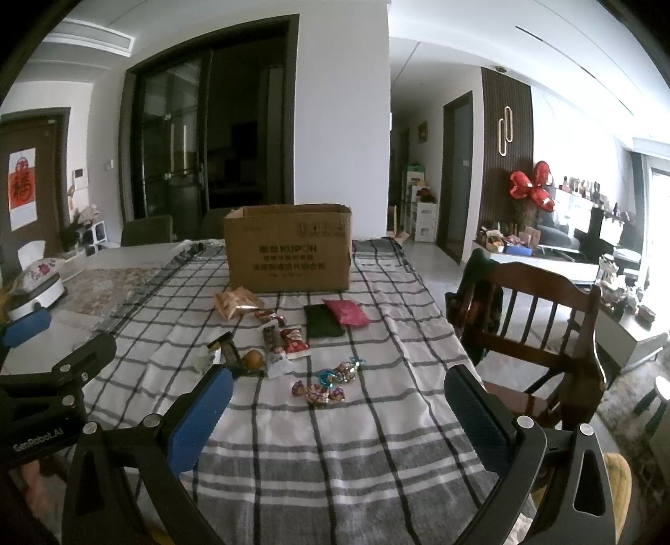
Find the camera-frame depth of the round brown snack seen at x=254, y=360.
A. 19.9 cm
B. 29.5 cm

B

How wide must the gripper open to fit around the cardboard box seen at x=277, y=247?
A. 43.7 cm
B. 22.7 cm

B

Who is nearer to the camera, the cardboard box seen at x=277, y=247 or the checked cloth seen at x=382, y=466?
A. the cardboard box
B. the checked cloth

B

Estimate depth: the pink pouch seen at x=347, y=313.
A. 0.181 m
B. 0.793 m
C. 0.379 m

C

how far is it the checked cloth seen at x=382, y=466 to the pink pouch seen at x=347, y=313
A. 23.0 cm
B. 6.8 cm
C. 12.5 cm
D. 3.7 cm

A

